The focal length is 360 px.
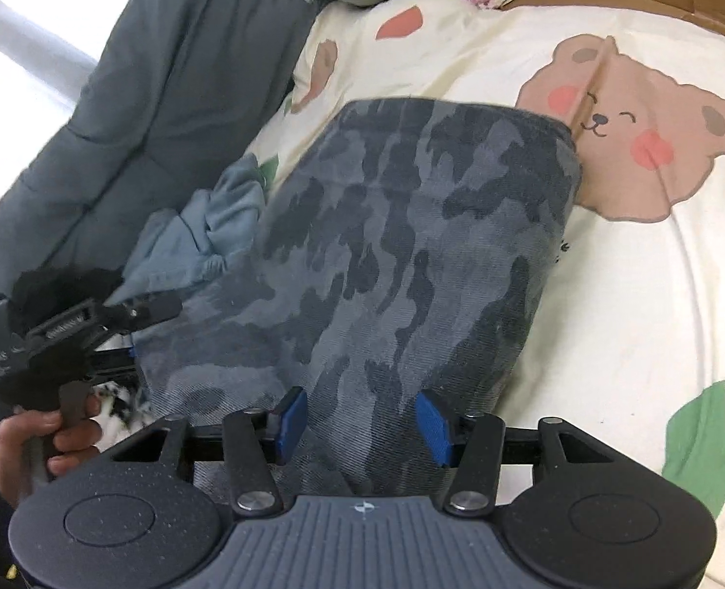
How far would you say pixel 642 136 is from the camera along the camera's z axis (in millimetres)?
166

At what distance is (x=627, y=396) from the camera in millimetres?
131

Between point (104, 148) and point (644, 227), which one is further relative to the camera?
point (104, 148)

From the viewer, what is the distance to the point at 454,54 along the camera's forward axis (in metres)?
0.315

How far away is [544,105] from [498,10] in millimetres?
213

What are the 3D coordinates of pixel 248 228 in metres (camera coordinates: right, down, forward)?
(-0.134, -0.078, 0.405)

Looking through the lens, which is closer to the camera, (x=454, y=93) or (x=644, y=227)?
(x=644, y=227)

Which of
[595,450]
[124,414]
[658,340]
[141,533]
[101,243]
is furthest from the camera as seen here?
[101,243]

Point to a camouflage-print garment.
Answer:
(409, 252)

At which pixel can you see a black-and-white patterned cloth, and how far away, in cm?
[119, 401], 41.0 cm

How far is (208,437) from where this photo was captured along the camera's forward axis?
0.261ft

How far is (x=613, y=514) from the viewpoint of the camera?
4.3 centimetres

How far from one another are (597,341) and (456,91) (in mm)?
256

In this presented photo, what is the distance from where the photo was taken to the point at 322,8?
1.643 ft

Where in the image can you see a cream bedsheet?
(637,292)

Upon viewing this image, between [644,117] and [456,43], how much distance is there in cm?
23.6

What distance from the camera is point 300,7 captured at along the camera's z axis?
0.489m

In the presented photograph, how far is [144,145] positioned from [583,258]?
72.7 cm

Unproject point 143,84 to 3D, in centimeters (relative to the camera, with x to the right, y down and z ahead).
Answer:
(-41.0, -39.5, 49.8)

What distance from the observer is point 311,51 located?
51.5 centimetres
